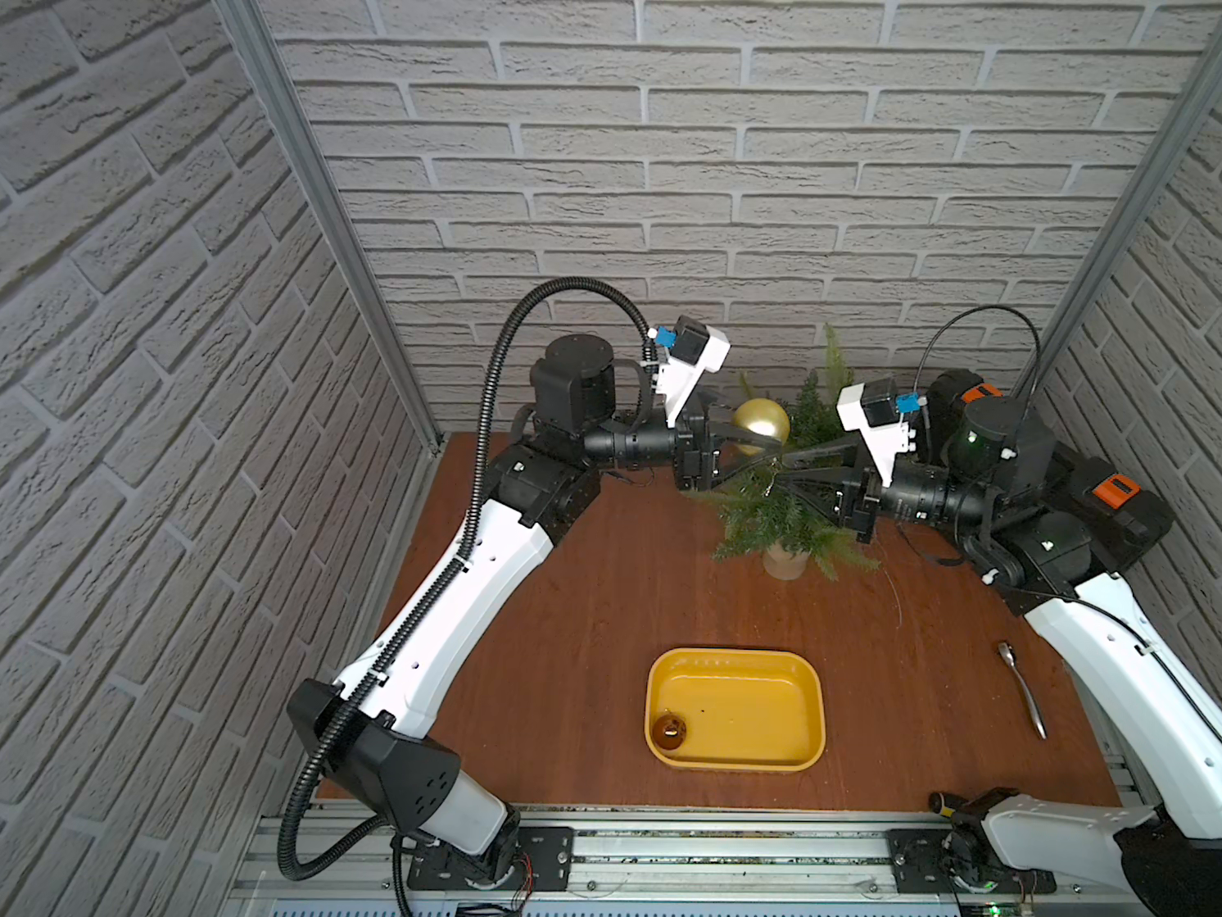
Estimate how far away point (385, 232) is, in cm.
93.2
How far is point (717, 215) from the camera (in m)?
0.915
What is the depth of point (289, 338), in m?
0.819
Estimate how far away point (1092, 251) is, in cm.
95.0
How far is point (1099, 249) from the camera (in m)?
0.931
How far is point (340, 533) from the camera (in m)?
0.950
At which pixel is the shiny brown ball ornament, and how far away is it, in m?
(669, 731), 0.822 m
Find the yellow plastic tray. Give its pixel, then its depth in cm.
(741, 710), 87.8 cm
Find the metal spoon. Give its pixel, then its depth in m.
(1041, 729), 0.853 m
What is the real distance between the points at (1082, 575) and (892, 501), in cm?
15.6
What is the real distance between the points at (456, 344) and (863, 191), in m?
0.741
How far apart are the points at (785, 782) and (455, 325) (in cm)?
92.8
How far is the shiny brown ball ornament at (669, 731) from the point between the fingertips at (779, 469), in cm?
43.2
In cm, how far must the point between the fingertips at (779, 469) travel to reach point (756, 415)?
6.3
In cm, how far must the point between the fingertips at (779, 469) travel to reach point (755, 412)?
6.5
